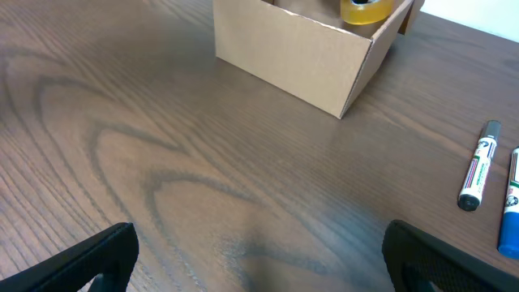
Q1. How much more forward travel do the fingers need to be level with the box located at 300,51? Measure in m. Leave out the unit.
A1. 0.223

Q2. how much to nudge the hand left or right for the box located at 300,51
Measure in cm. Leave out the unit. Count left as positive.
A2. -4.4

